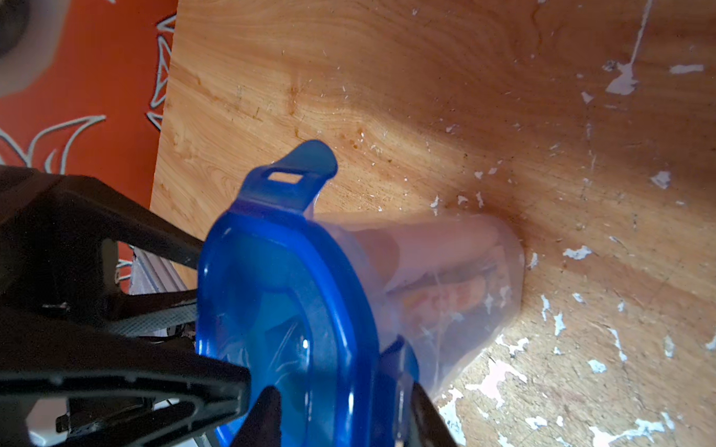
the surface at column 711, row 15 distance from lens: 14.4 centimeters
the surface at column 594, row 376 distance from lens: 17.8 centimeters
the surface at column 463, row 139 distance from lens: 21.5 centimeters
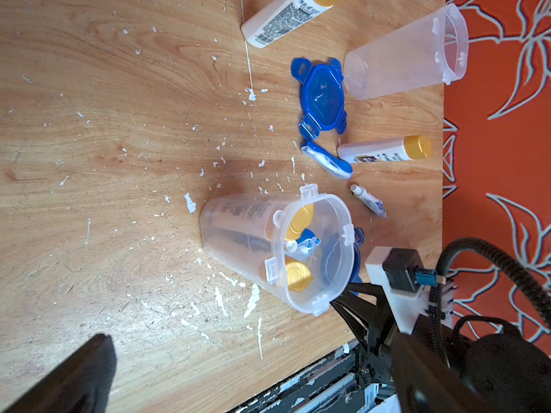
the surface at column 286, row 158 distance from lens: 36.4 centimeters
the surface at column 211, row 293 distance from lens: 30.5 centimeters
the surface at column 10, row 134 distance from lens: 18.5 centimeters
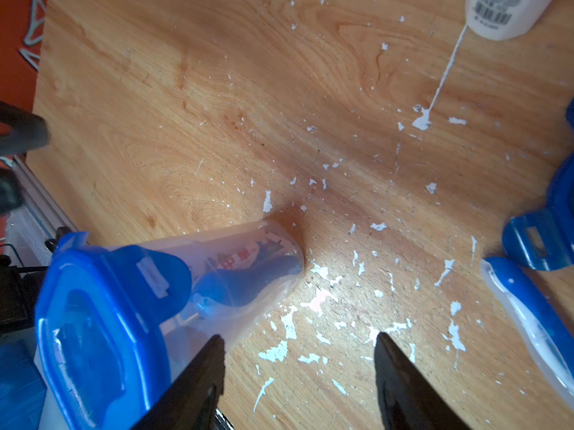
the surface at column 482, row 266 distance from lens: 14.7 centimeters
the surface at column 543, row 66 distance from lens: 13.0 centimeters
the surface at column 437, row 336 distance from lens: 17.1 centimeters
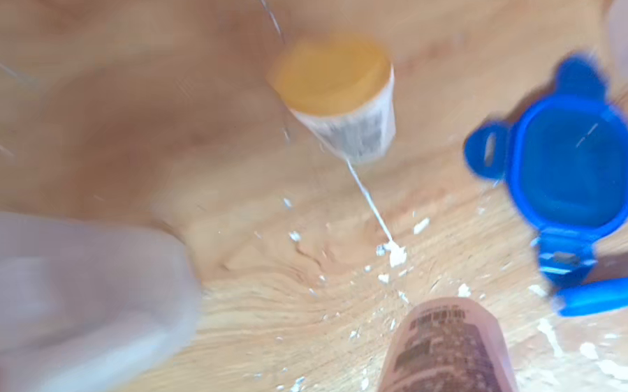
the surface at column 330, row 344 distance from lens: 27.4 centimeters
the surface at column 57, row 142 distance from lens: 31.3 centimeters
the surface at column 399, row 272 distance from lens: 27.0 centimeters
